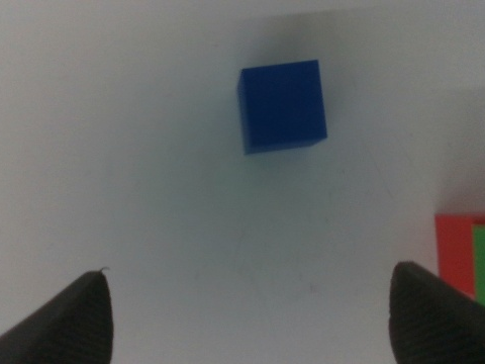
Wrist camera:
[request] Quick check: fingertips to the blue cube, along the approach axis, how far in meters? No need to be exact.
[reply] around 0.19 meters
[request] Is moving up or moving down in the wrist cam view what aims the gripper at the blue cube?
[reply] up
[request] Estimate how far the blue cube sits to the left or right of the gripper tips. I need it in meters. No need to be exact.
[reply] 0.02 meters right
